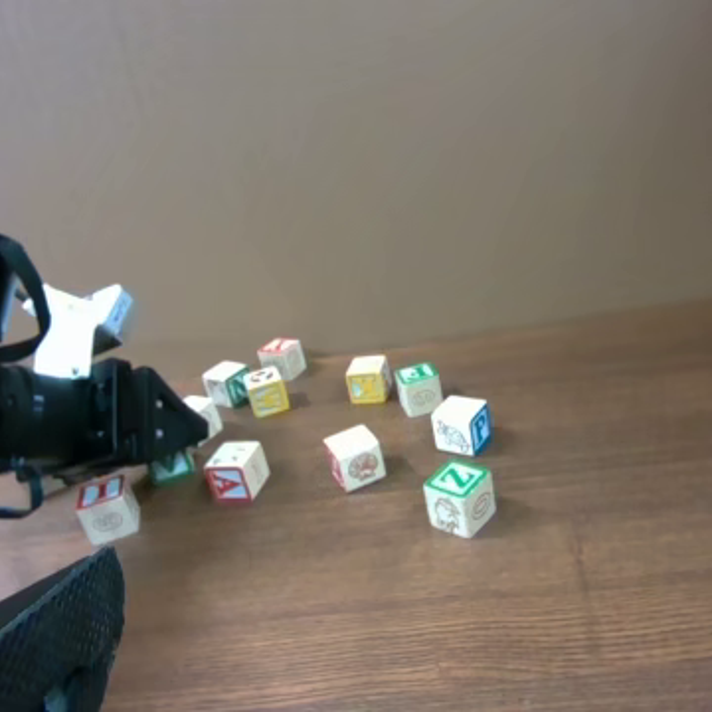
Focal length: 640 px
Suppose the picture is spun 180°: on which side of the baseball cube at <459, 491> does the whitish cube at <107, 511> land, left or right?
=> right
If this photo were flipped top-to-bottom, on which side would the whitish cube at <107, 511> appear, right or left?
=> left
